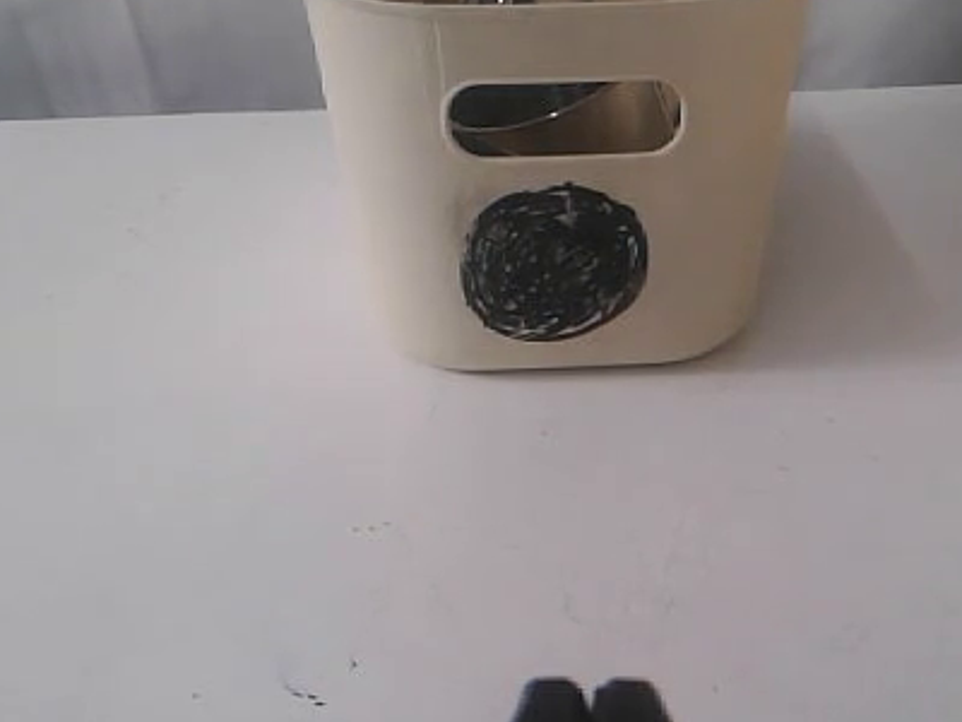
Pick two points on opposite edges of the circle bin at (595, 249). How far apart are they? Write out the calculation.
Actual size: about 15.5 cm
Edge pixels: (337, 148), (782, 148)
Size in pixels = 782 - 337 = 445 px
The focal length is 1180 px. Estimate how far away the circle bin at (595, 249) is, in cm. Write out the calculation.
Distance from the camera = focal length * actual size / size in pixels = 1180 * 15.5 / 445 = 41.1 cm
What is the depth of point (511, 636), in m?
0.346
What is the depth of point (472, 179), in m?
0.396
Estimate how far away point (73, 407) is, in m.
0.446
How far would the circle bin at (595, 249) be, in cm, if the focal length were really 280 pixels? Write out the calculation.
Distance from the camera = focal length * actual size / size in pixels = 280 * 15.5 / 445 = 9.8 cm
